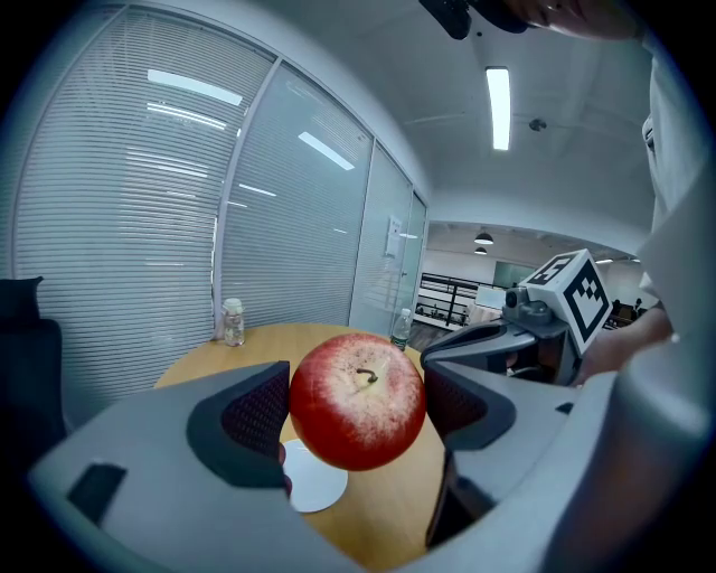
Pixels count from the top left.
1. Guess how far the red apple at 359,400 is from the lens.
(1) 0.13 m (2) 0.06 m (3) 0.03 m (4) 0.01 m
2
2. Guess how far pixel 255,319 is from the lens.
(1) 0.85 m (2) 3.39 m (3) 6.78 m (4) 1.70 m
1
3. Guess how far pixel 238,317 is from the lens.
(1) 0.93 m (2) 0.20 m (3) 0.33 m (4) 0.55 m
4
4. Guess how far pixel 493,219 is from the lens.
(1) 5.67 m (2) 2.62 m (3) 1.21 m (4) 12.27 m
2
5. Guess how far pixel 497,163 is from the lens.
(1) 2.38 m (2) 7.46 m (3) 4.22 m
1
